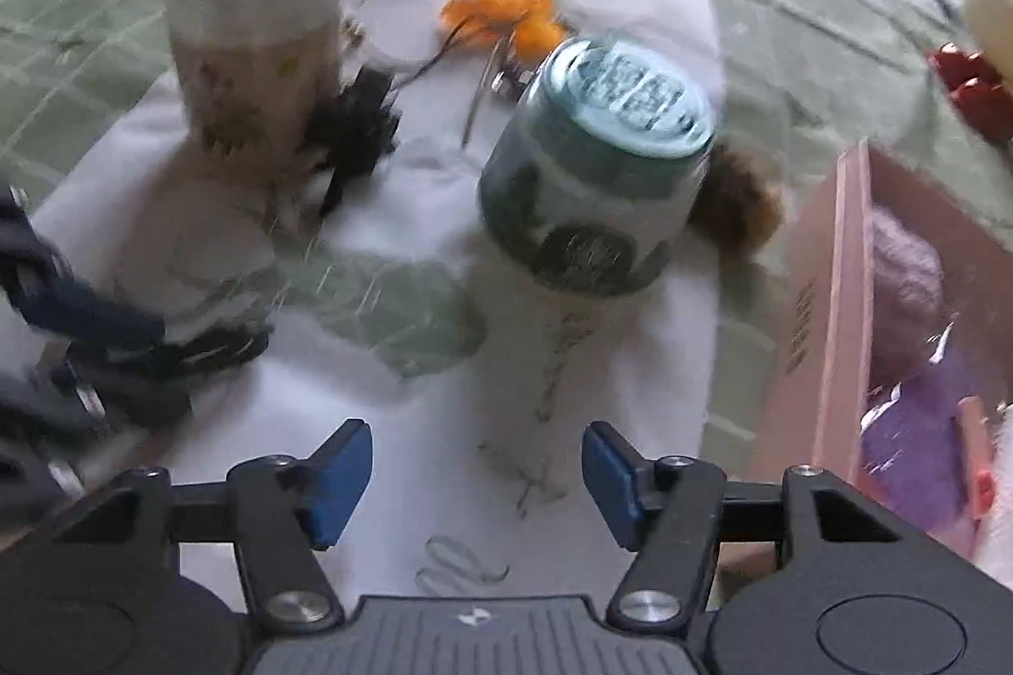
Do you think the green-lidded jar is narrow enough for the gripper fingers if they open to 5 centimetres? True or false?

False

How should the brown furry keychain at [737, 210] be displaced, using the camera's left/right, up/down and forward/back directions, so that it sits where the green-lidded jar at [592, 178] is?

Left by 8.2 centimetres, up by 0.0 centimetres, back by 6.2 centimetres

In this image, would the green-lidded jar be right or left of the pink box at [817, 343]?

Left

